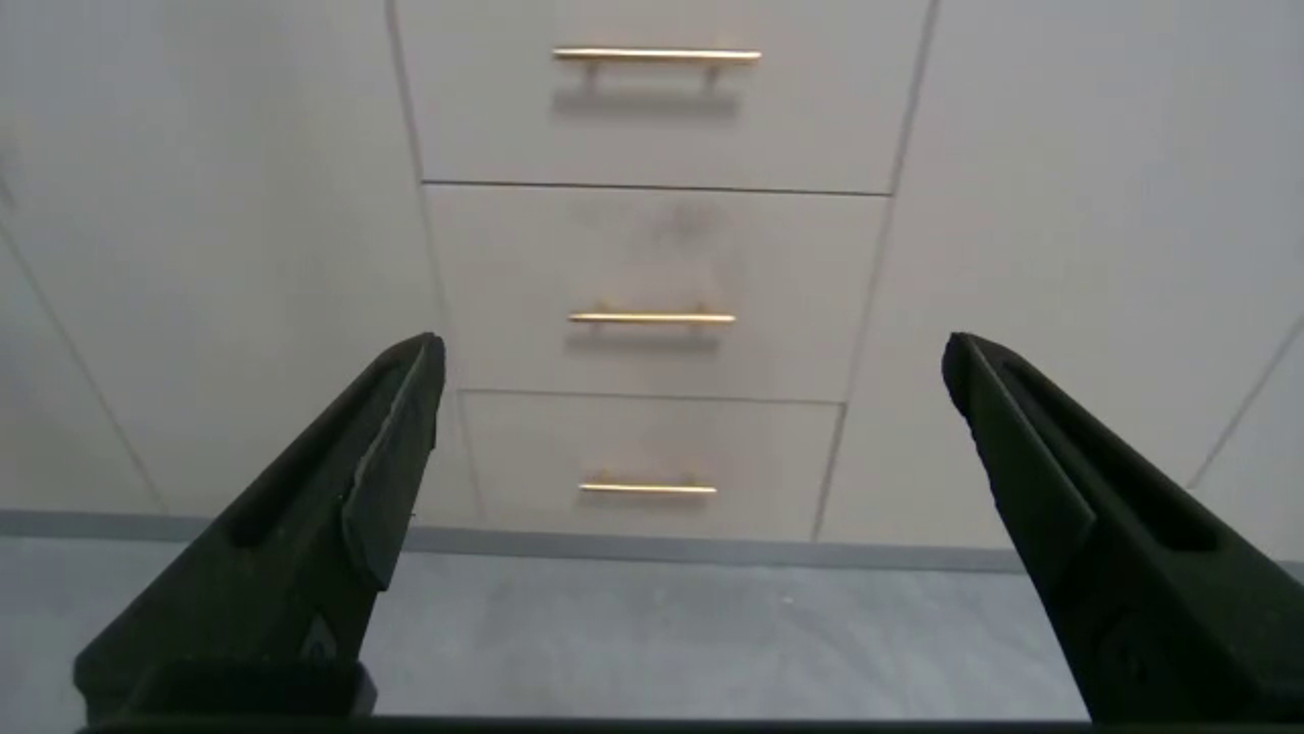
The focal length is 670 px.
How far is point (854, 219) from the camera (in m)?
0.576
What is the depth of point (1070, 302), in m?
0.621
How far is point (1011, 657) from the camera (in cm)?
76.1
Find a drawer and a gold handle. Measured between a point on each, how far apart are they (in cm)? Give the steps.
Drawer: at (785, 123), depth ≈ 52.8 cm
Gold handle: at (591, 54), depth ≈ 49.1 cm
Gap across the image ≈ 15.5 cm
Depth gap = 52.8 - 49.1 = 3.7 cm
Distance = √(gap across the image² + depth gap²) = √(15.5² + 3.7²) = 15.9 cm
